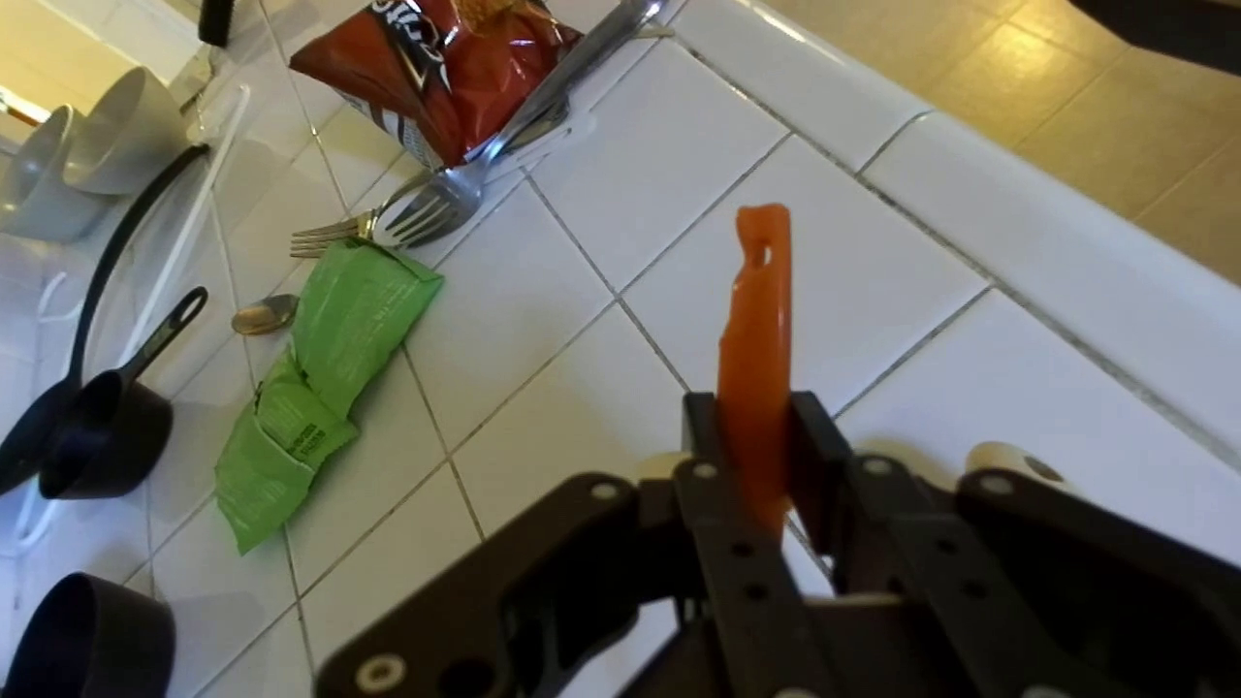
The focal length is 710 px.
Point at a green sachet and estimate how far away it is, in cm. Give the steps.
Location: (368, 294)
Edges: (234, 532), (390, 255)
Span in pixels = sqrt((390 - 234)^2 + (532 - 255)^2) = 318 px
Physical span: about 17.3 cm
Depth = focal length * physical span / span in pixels = 710 * 17.3 / 318 = 38.6 cm
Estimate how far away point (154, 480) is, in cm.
49.1
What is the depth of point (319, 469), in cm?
39.7
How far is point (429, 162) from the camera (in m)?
0.403
